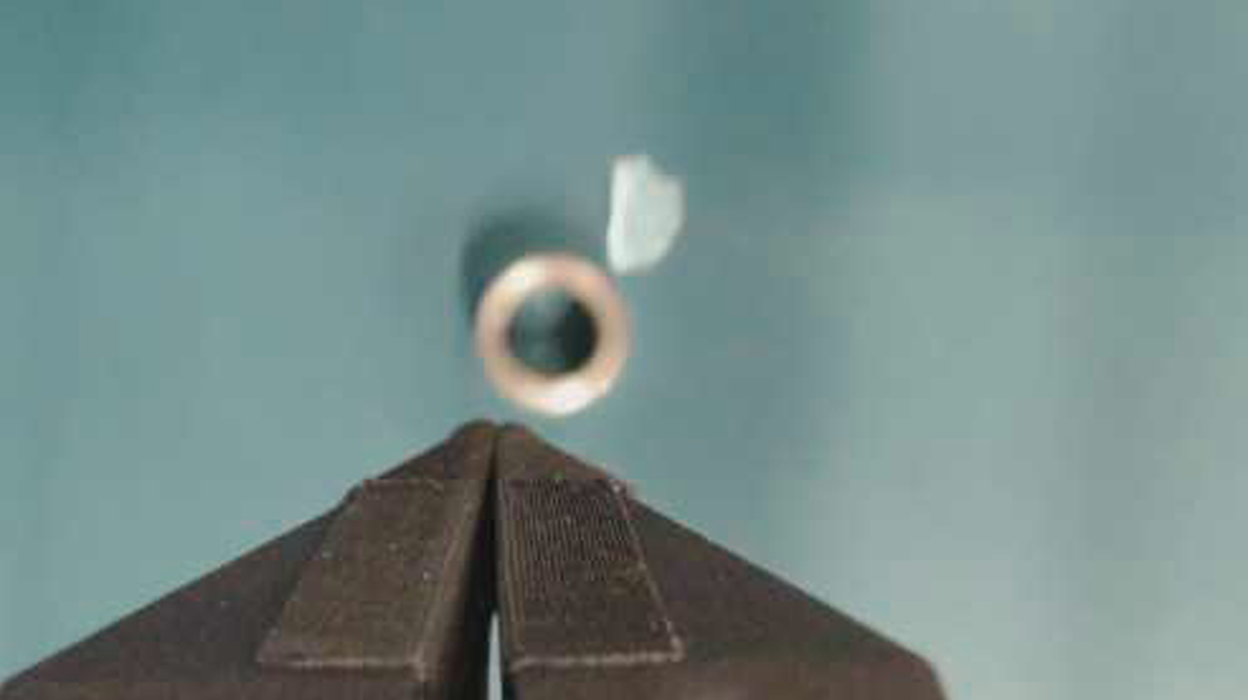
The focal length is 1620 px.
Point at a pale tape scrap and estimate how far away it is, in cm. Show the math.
Location: (643, 214)
Edges: (646, 155), (646, 267)
Span in pixels = 267 - 155 = 112 px
Physical span: about 1.8 cm
Distance = focal length * physical span / span in pixels = 1620 * 1.8 / 112 = 26.0 cm
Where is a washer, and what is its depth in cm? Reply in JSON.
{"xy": [554, 328], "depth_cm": 26.4}
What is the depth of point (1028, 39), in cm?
26.0
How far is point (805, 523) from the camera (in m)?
0.27
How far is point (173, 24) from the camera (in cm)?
25.6
